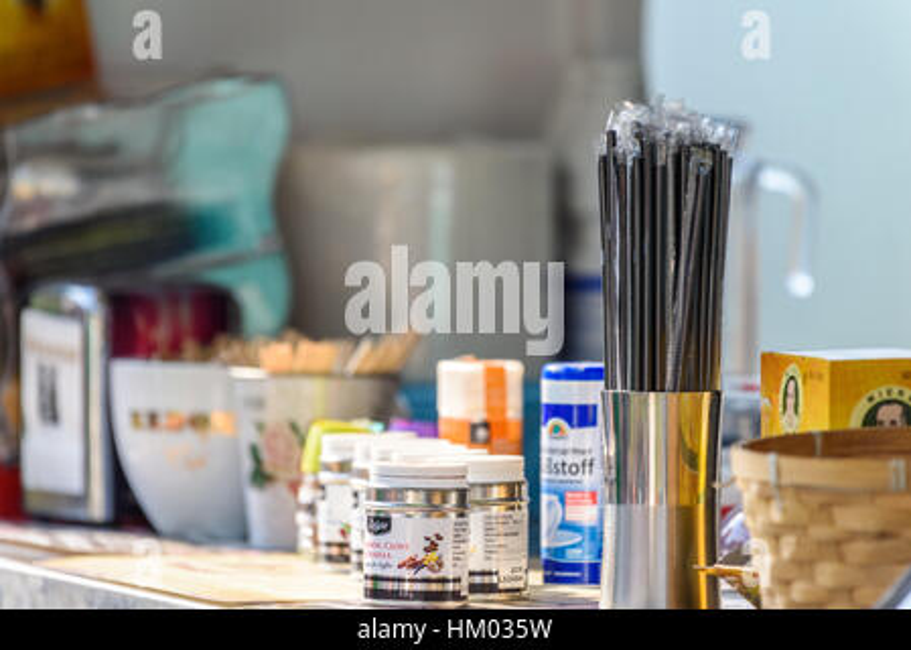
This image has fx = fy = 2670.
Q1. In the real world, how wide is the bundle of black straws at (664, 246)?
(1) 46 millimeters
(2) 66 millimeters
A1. 2

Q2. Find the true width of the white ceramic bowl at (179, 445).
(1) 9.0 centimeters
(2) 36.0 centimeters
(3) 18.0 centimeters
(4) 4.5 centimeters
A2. 1

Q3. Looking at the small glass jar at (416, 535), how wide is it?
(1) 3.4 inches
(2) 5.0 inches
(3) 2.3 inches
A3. 3

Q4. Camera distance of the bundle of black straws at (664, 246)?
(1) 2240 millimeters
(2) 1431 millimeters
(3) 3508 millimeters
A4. 2

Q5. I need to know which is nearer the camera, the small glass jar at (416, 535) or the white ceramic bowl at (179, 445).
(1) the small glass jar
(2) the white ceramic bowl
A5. 1

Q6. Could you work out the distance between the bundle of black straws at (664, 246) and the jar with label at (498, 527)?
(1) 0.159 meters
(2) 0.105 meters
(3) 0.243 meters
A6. 3

